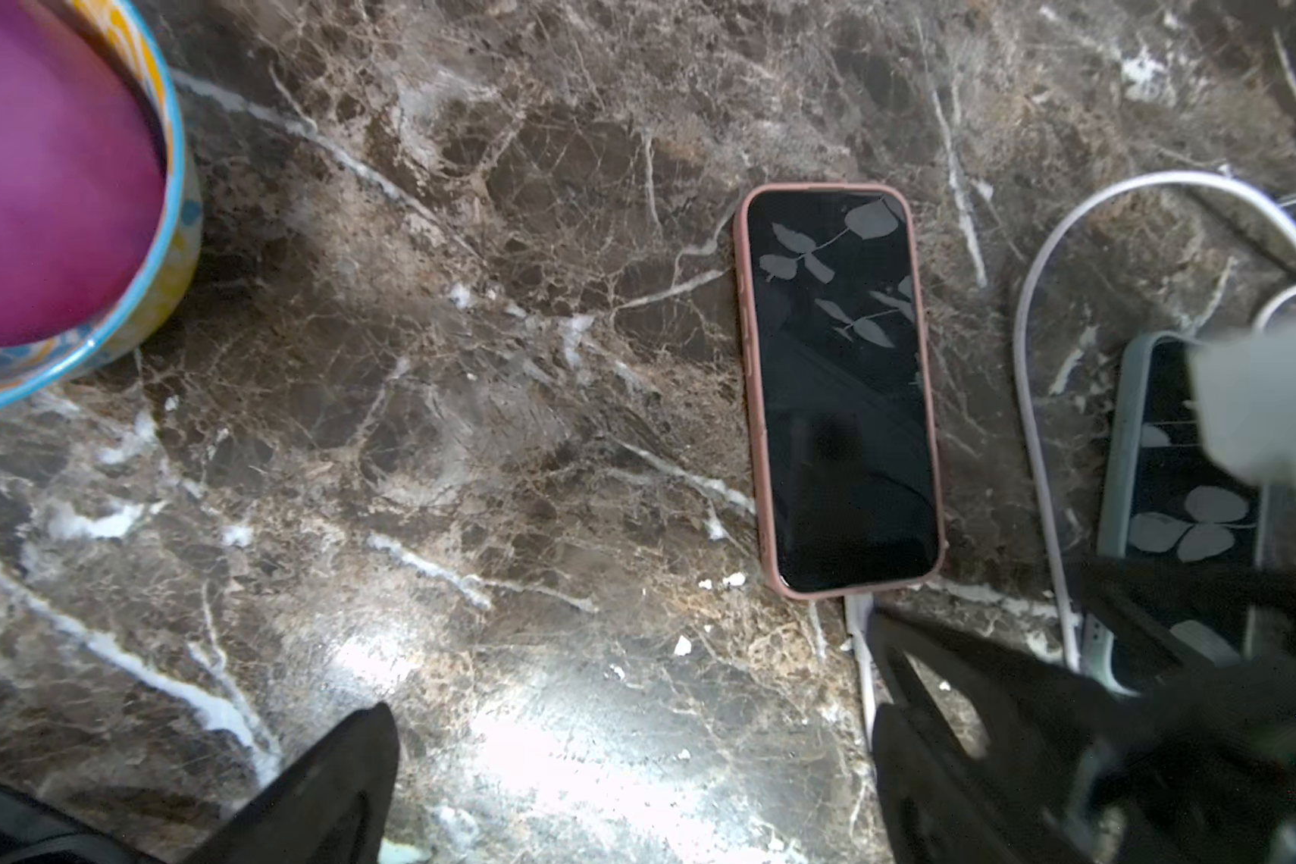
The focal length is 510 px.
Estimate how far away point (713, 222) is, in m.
0.204
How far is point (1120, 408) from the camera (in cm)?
22.7
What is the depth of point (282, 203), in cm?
17.6
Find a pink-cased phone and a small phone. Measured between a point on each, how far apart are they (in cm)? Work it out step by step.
Pink-cased phone: pixel (773, 187), depth ≈ 19.6 cm
Small phone: pixel (834, 327), depth ≈ 19.6 cm
Difference across the image ≈ 5.5 cm
Depth difference = 19.6 - 19.6 = 0.0 cm
Distance = sqrt(difference across the image^2 + depth difference^2) = sqrt(5.5^2 + 0.0^2) = 5.5 cm
